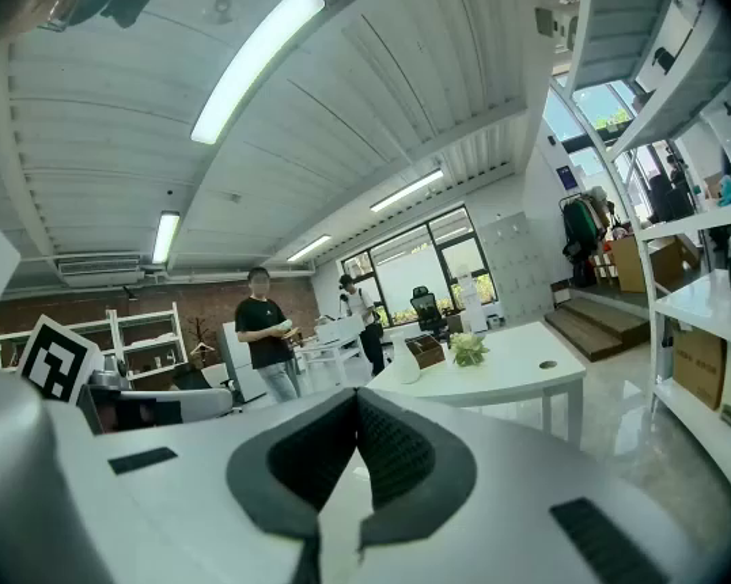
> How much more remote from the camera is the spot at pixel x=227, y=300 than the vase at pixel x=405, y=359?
3.0m
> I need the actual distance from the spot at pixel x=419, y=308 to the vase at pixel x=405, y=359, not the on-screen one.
3.2m
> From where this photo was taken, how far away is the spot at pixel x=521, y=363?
0.6m
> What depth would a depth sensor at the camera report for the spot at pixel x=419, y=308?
3.9m
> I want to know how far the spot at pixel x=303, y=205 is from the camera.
2.9m
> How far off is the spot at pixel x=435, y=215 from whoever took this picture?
4.3m
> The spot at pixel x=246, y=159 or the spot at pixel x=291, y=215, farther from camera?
The spot at pixel x=291, y=215
